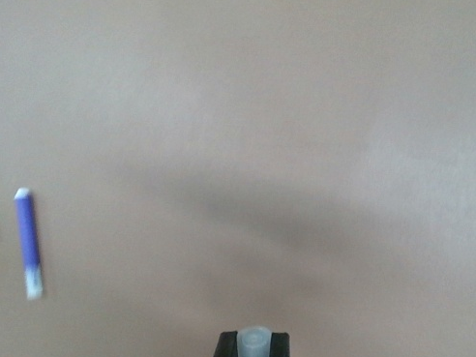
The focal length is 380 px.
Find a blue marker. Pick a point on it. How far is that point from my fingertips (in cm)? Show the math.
Where the fingertips would meet: pixel (254, 353), depth ≈ 16.4 cm
Blue marker: pixel (23, 201), depth ≈ 46.7 cm
Ahead = object depth - fingertip depth = 46.7 - 16.4 = 30.3 cm
Right of the fingertips ≈ -31.1 cm
Down from the fingertips ≈ -7.9 cm
Total distance = √(ahead² + right² + down²) = √(30.3² + (-31.1)² + (-7.9)²) = 44.1 cm
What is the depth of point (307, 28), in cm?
36.4
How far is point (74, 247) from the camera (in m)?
0.458
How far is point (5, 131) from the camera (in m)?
0.482
